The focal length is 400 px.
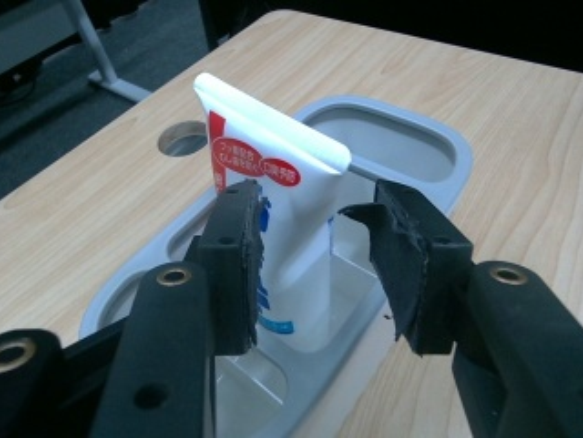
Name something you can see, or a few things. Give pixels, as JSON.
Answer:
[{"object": "grey holder", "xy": [438, 137]}]

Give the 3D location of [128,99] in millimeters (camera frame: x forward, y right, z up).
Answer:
(1586, -663, 485)

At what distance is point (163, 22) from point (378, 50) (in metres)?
1.961

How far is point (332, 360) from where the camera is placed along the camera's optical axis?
122 mm

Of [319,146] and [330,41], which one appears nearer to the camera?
[319,146]

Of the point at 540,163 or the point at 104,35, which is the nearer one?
the point at 540,163

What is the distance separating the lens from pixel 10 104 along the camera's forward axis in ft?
5.499

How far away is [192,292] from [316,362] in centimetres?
6.5

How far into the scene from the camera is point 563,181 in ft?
0.926

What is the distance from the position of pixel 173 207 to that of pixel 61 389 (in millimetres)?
254

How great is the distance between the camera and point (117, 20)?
2091 mm

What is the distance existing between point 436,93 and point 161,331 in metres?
0.363

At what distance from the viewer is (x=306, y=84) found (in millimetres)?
391

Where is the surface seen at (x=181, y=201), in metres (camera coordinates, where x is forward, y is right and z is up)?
(0.309, -0.087, 0.014)

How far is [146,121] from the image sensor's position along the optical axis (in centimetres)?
38.2

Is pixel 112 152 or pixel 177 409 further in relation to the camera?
pixel 112 152

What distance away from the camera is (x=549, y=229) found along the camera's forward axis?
0.847 ft

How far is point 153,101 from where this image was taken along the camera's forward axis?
1.326 ft
